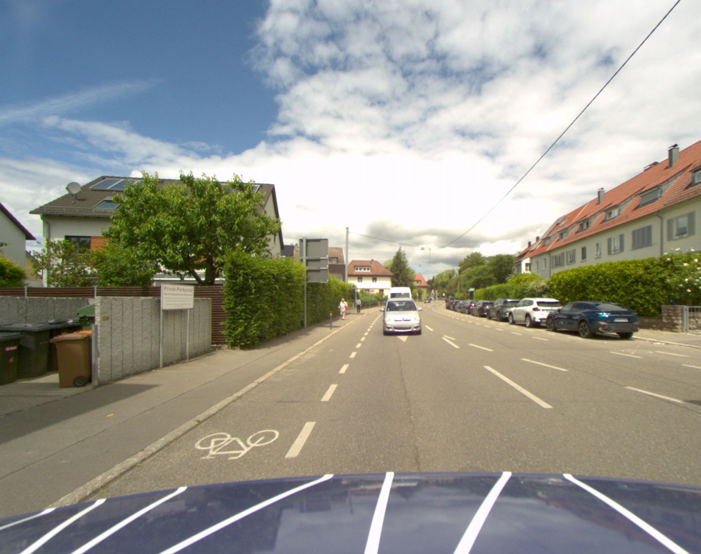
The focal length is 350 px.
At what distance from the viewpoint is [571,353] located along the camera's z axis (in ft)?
31.9

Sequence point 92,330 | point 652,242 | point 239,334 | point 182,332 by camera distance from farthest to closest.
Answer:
1. point 652,242
2. point 239,334
3. point 182,332
4. point 92,330

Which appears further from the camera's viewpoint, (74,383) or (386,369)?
(386,369)

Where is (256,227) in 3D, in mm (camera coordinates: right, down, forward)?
(-3217, -1719, 12903)

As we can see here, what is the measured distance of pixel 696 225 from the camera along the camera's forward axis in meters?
19.8

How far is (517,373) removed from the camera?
7.17 meters

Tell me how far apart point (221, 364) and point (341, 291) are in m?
20.3

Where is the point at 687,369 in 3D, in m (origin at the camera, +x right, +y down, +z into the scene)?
(8.19, 2.22, 7.34)

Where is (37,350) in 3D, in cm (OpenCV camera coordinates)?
(-608, 148, 754)

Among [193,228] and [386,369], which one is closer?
[386,369]

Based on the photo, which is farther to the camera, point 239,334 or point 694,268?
point 694,268

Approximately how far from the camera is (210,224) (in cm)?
1147

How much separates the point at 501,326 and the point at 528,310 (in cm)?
247

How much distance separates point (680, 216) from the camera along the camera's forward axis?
831 inches

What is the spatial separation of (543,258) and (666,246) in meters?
22.5

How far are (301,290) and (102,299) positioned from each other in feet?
23.8

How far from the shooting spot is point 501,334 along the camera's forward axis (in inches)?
591

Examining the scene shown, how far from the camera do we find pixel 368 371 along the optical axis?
316 inches

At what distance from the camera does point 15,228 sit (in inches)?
1135

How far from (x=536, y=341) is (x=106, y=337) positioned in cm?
1327

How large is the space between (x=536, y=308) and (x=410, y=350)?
985 cm

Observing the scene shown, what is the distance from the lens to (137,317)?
25.7ft

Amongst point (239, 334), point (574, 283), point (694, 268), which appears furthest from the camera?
point (574, 283)
